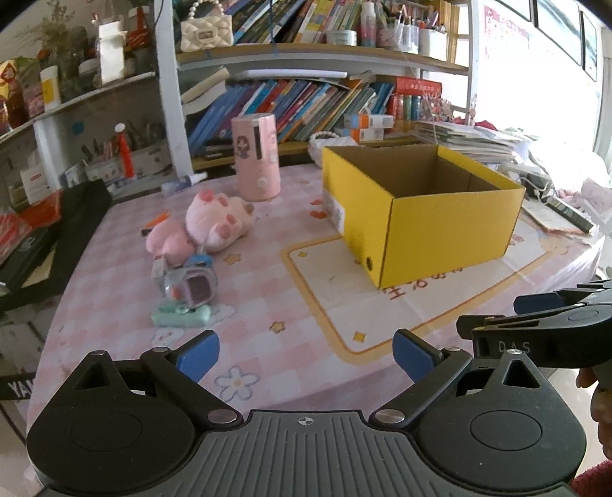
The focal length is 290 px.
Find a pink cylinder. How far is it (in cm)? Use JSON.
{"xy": [256, 147], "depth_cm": 47.5}
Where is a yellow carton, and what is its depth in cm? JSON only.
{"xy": [415, 211], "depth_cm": 27.5}
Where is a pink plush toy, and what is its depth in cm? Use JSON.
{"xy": [215, 220], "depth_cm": 36.3}
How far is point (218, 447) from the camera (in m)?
0.048
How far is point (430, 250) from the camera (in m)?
0.316
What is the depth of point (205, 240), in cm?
36.4
